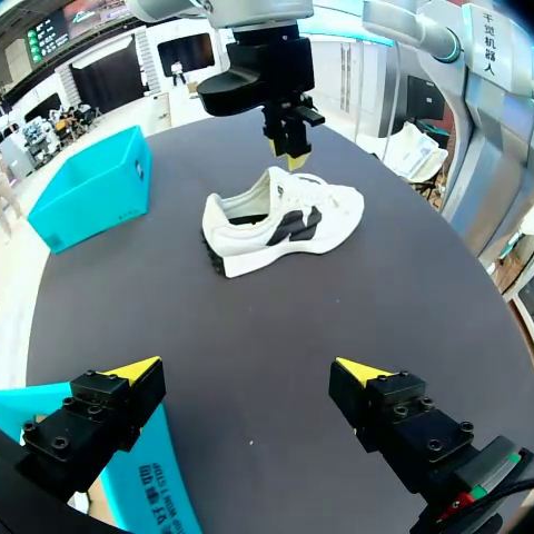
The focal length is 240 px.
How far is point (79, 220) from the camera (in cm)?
43.6
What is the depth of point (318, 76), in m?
2.996
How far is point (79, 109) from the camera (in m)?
3.884
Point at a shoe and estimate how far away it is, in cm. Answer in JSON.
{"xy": [279, 217], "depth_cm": 31.0}
